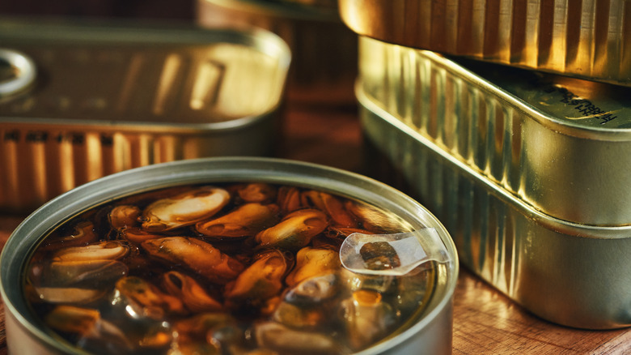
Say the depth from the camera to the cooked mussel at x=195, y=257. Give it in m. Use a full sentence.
The distance between the lens and the cooked mussel at x=195, y=257 is 0.223 m.
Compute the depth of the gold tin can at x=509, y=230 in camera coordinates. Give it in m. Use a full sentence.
The gold tin can at x=509, y=230 has a depth from the camera of 0.244 m.
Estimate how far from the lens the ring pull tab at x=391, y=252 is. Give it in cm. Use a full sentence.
The distance from the camera to the ring pull tab at x=391, y=252 is 22.4 cm.
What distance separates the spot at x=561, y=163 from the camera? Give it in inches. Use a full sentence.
The spot at x=561, y=163 has a depth from the camera of 8.8 in.
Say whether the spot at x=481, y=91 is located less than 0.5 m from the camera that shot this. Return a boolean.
True
